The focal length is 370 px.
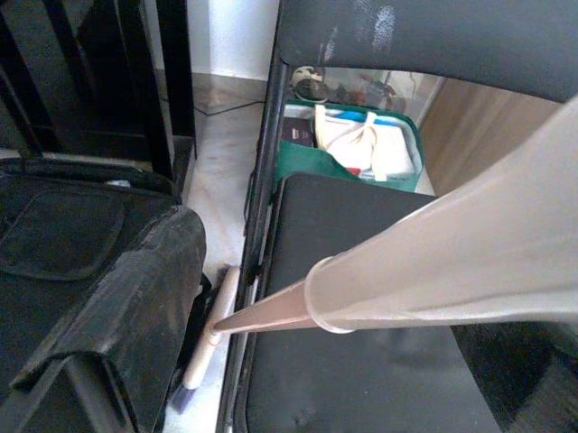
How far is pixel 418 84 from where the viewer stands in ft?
3.410

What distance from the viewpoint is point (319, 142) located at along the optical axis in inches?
32.69

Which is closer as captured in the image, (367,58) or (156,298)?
(156,298)

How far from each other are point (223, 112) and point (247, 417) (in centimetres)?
103.4

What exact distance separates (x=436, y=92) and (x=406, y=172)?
43.7 cm

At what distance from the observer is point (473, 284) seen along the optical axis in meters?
0.049

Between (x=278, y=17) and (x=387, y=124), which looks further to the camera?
(x=387, y=124)

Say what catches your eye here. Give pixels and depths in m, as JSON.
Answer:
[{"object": "green bag", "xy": [348, 150], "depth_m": 0.821}, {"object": "beige handle", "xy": [433, 262], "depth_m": 0.055}]

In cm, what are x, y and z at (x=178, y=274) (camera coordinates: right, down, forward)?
(-2.4, 1.2, 8.0)

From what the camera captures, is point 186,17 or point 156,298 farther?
point 186,17

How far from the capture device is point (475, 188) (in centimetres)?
4.7

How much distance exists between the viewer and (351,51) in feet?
1.113

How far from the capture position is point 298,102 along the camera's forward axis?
2.921ft

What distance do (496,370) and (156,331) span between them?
0.068 metres

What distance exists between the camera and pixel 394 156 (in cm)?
84.1

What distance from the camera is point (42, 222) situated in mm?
598

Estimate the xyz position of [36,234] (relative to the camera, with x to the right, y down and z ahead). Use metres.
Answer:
(-0.404, 0.025, 0.584)
